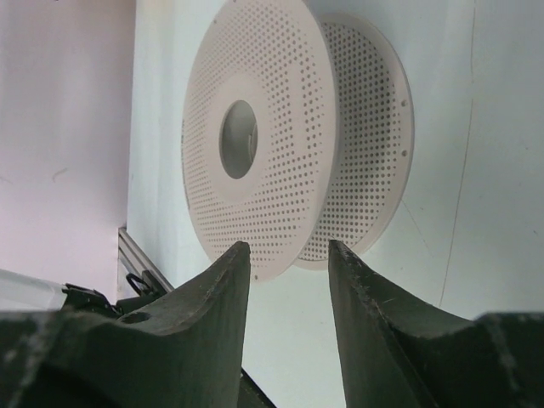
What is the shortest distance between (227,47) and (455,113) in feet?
0.53

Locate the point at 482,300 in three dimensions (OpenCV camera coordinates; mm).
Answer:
(109, 50, 183)

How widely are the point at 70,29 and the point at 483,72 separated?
73.9 centimetres

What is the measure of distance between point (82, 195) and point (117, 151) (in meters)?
0.12

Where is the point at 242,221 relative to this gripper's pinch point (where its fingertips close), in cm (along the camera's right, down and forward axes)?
(-2.7, -0.6, 10.2)

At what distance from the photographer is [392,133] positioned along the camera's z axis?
226 millimetres

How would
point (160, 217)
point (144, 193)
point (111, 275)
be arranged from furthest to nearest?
point (111, 275) > point (144, 193) > point (160, 217)

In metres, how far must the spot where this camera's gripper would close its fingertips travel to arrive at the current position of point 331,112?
0.07

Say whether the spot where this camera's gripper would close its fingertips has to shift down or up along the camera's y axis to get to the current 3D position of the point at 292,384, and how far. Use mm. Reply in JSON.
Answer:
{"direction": "down", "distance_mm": 141}

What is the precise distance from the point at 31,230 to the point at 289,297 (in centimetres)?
63.3

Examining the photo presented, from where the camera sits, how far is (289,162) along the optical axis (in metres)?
0.21

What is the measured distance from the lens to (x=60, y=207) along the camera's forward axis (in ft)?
2.45

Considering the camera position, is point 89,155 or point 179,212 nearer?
point 179,212

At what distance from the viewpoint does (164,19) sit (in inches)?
21.95

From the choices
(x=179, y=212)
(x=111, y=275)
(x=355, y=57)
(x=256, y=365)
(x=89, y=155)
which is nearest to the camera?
(x=355, y=57)

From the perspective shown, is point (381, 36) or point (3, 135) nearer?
point (381, 36)

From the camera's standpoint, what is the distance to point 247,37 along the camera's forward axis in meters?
0.24

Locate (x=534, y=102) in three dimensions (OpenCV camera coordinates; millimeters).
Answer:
(121, -47, 162)

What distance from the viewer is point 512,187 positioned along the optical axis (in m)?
0.17

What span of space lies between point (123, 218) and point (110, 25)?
15.36 inches

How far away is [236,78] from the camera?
25.3 centimetres

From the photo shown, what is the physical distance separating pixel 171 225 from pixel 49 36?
1.413 ft

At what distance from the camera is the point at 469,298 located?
0.620 ft

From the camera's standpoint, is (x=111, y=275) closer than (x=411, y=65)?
No

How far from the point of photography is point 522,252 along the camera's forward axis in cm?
16.7

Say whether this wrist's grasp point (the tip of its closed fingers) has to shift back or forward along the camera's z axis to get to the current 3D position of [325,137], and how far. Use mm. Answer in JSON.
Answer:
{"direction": "forward", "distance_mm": 33}

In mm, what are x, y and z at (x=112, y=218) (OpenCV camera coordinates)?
(-345, 32, 808)
